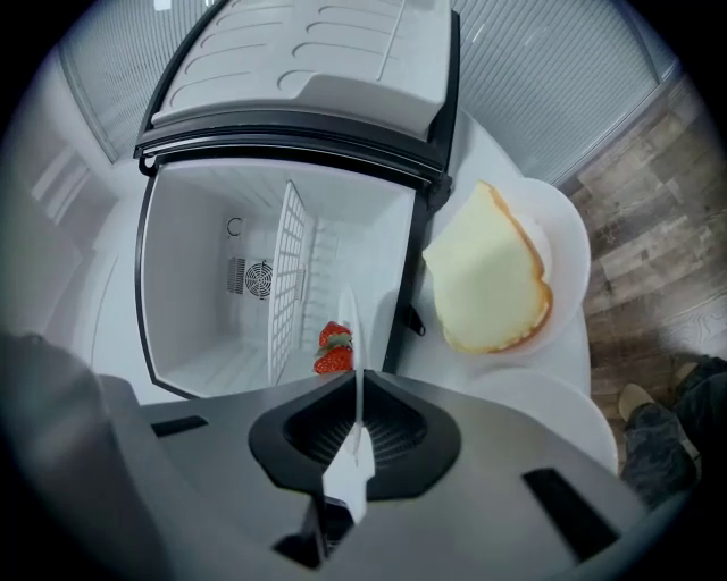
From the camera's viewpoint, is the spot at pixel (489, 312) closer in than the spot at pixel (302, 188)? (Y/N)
Y
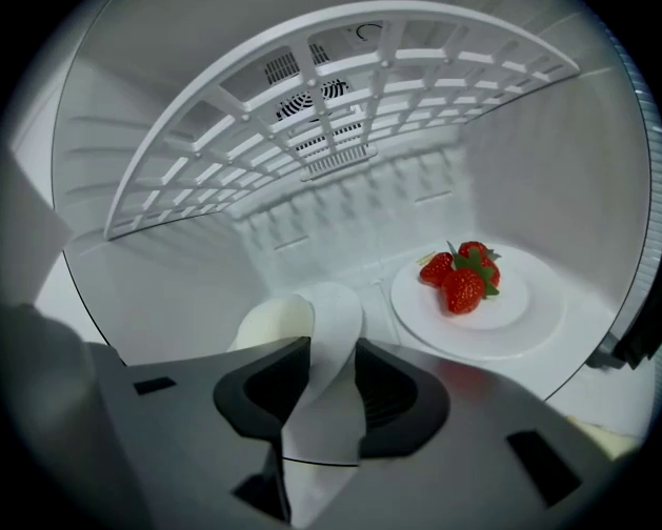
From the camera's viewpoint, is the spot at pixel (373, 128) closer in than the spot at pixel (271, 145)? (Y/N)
Y
